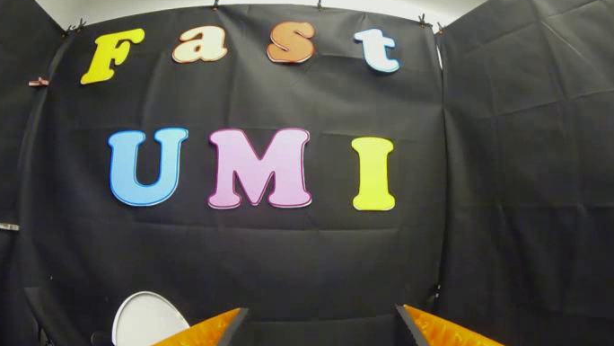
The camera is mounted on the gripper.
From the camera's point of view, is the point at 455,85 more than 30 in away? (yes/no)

yes

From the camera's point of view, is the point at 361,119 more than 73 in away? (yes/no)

no

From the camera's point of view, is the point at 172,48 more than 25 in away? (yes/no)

yes

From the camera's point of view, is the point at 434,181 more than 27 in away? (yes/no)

yes

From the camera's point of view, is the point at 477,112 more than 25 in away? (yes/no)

yes

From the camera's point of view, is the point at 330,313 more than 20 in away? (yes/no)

yes

